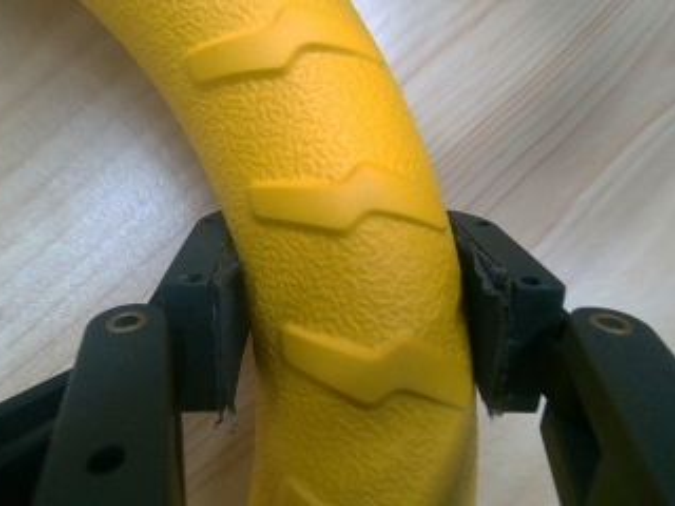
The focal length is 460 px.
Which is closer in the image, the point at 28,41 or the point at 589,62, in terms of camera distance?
the point at 28,41

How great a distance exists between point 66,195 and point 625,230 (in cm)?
18.0

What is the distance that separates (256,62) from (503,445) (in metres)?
0.130

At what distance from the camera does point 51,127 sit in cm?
11.7

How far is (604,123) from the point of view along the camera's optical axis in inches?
6.64

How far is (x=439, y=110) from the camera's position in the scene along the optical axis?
0.150 meters

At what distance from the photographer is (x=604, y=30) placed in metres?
0.174

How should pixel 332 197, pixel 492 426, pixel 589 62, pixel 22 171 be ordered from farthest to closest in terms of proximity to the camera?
pixel 589 62
pixel 492 426
pixel 22 171
pixel 332 197

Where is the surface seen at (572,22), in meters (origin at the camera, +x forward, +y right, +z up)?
(0.170, 0.086, 0.084)

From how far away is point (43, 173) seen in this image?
11.5 centimetres

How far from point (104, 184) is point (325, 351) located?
8.1 cm

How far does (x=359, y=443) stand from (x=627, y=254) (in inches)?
5.33

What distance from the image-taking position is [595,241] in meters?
0.162

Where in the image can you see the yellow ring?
[342,262]

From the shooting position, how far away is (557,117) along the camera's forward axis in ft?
0.536

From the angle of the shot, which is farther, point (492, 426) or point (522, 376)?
point (492, 426)

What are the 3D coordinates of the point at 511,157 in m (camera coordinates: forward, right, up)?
(0.156, 0.058, 0.032)

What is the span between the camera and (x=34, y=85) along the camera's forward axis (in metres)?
0.117
